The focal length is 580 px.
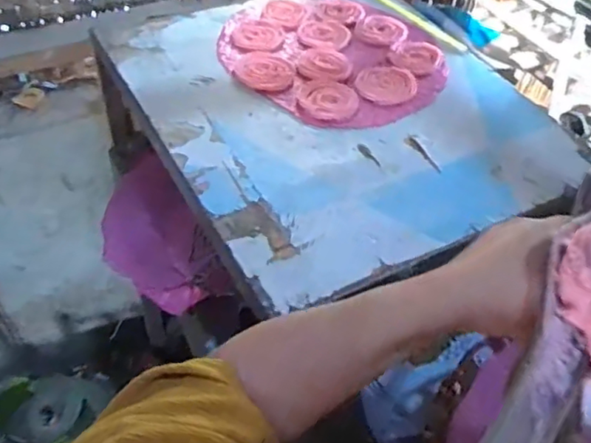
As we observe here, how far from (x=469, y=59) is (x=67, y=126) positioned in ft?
2.499

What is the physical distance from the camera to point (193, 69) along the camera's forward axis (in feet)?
2.827

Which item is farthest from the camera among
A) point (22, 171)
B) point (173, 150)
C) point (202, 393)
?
point (22, 171)

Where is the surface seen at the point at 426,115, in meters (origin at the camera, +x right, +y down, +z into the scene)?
(0.185, -0.149, 0.819)

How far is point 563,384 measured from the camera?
28.3cm

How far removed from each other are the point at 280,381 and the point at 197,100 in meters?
0.505

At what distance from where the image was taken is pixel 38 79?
1.153 m

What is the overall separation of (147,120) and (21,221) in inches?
23.95

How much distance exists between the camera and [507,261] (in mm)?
336

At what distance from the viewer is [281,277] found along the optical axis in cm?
61.1

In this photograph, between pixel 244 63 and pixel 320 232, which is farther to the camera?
pixel 244 63

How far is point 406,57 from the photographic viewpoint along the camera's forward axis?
35.69 inches

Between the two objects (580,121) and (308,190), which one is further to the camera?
(580,121)

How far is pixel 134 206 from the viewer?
0.934 m

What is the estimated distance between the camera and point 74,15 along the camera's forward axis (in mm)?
1132

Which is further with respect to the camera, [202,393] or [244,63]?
[244,63]

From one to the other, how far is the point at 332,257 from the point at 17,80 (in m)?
0.816

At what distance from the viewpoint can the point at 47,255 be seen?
4.368ft

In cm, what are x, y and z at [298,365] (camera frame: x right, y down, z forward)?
(0.2, 10.1, 40.7)

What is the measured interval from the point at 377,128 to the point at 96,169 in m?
0.716

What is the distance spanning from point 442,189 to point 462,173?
0.162 ft

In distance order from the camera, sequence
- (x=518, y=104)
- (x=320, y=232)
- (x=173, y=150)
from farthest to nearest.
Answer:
(x=518, y=104), (x=173, y=150), (x=320, y=232)

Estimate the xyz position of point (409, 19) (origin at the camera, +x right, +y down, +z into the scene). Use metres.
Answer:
(0.199, -0.353, 1.015)
